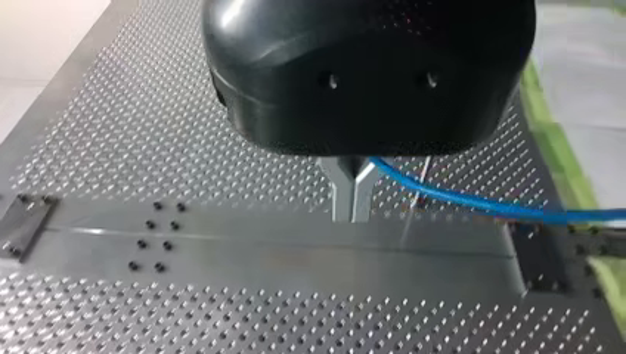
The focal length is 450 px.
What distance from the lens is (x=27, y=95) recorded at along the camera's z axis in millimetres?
1727

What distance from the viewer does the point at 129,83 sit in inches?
29.64

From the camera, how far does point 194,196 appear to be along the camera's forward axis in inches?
23.23

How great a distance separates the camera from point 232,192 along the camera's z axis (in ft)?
1.961

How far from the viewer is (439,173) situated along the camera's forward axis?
24.97 inches

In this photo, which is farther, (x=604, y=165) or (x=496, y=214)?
(x=604, y=165)

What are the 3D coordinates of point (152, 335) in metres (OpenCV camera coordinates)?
(-0.170, 0.149, 0.462)

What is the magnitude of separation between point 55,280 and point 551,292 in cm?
55.6

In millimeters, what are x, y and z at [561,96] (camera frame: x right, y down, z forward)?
(417, -162, 771)

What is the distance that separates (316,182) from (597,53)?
26.28 inches

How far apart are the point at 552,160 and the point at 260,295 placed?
0.467 metres

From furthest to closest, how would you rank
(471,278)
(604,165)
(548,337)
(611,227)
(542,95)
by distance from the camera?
(542,95) → (604,165) → (611,227) → (471,278) → (548,337)

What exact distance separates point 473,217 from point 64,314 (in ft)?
1.609

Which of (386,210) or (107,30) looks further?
(107,30)

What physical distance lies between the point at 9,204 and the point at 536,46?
0.926 meters

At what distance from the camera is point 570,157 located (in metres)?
0.664

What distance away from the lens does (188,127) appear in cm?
68.3

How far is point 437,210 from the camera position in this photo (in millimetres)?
588

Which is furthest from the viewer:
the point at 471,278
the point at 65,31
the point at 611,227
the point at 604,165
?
the point at 65,31

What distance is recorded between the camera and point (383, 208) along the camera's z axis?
1.929ft

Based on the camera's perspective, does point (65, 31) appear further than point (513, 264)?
Yes

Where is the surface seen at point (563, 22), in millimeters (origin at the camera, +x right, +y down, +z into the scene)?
(520, -357, 954)

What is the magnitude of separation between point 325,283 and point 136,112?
417 mm
